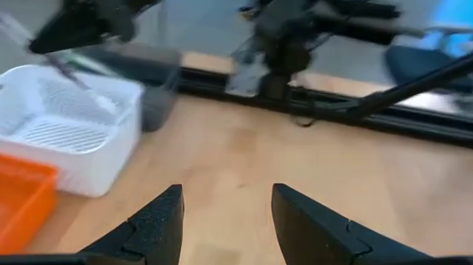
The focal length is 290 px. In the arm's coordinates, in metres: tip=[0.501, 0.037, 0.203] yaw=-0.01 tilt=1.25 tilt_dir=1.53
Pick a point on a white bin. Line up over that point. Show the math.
White bin: pixel (24, 118)
Spot straight below the gripper: below the picture
Gap right in the picture ≈ -0.260 m
Gap up in the picture ≈ 0.286 m
Picture right, in the arm's axes = (cos(yaw), sin(yaw)) = (cos(-0.01), sin(-0.01)) = (1.000, -0.010)
Picture up, in the arm's axes = (-sin(yaw), cos(yaw)) = (0.010, 1.000)
Move = gap right · picture right + gap up · picture up = -0.260 · (1.000, -0.010) + 0.286 · (0.010, 1.000) = (-0.257, 0.289) m
Target = tip + move = (0.501, 0.037) + (-0.257, 0.289) = (0.244, 0.326) m
Distance to move = √((-0.257)² + 0.289²) = 0.387 m
Lined up to begin with (within 0.02 m)? 0.387 ≥ 0.02, so no
